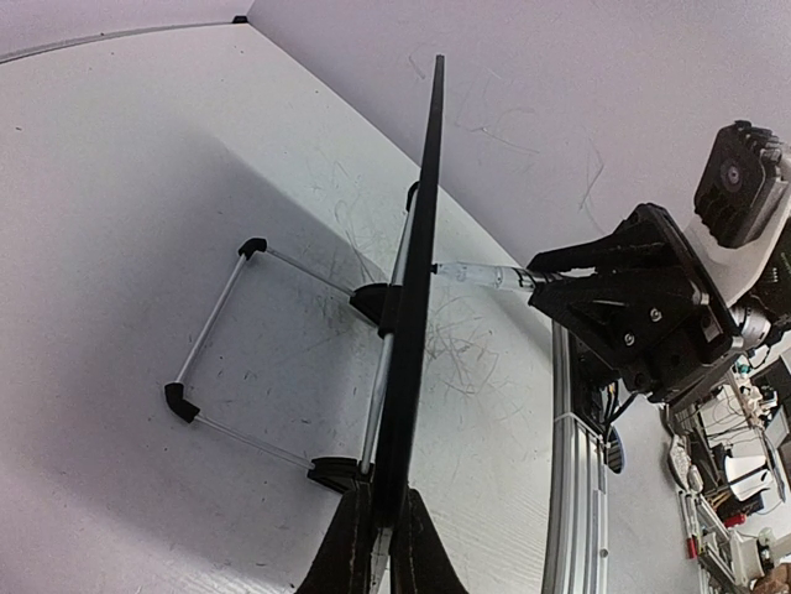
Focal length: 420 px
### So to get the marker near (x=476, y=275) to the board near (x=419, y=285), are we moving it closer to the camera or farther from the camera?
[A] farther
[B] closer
[B]

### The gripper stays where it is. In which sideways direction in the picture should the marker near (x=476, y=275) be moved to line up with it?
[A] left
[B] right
[A]

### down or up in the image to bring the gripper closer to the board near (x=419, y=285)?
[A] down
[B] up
[B]

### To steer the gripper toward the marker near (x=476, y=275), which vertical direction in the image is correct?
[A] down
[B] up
[B]

